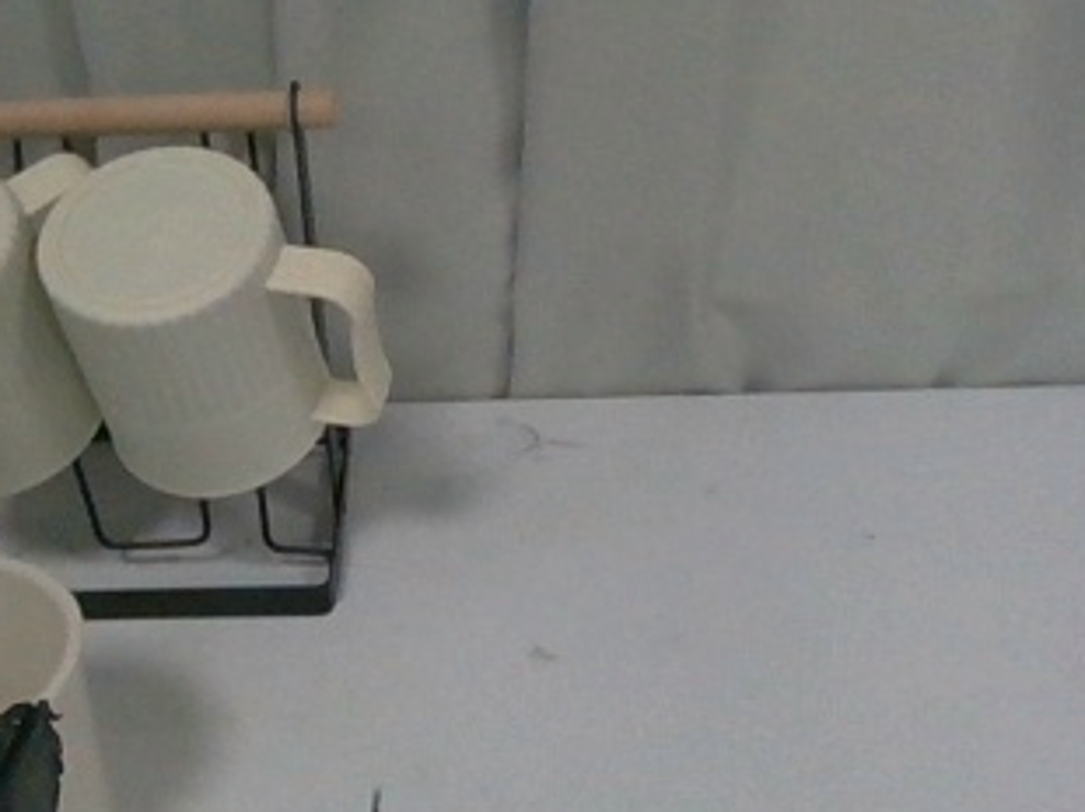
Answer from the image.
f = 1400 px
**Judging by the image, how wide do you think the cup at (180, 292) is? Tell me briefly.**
The width of the cup at (180, 292) is 8.7 centimetres.

